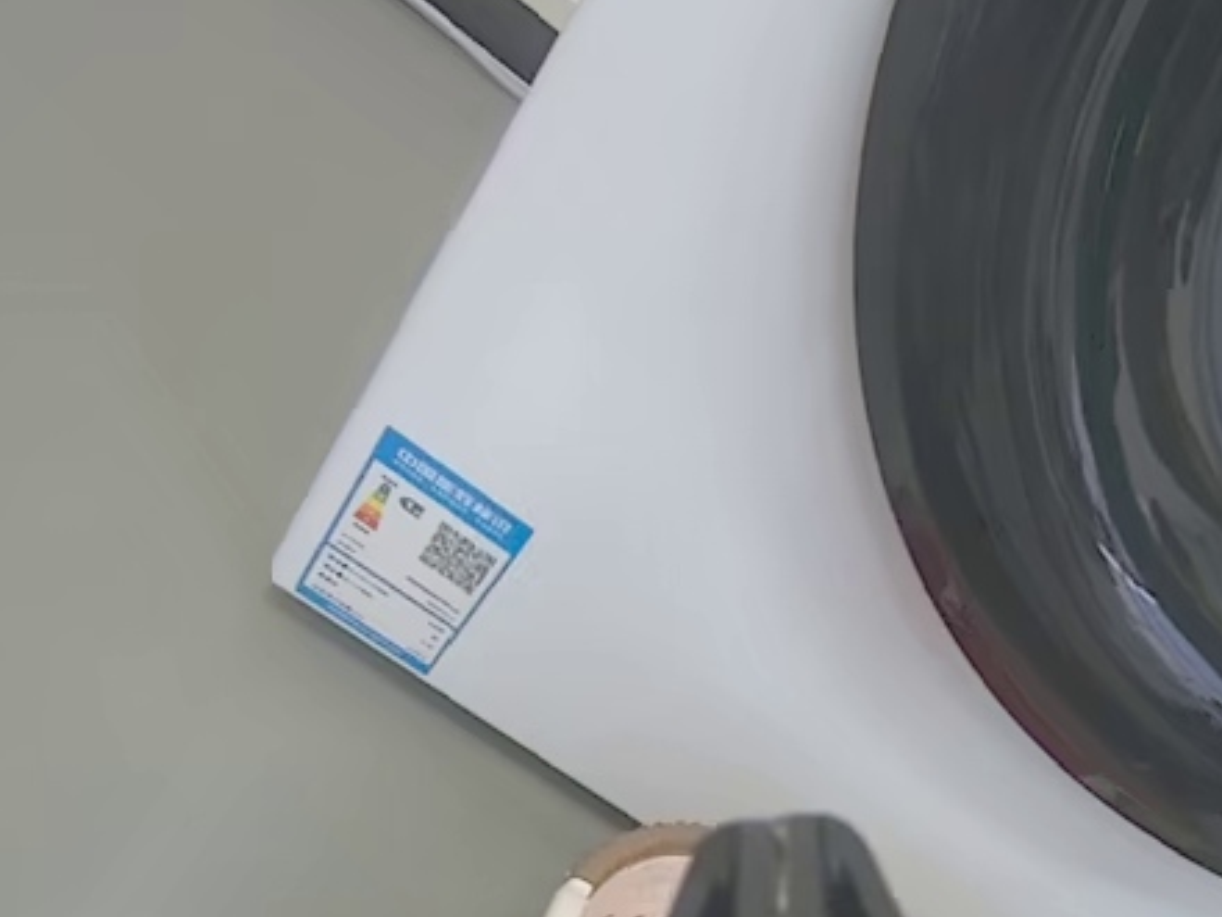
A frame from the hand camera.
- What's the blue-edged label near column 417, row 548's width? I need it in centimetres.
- About 6.5 cm
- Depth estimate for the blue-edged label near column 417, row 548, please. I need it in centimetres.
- About 53.3 cm
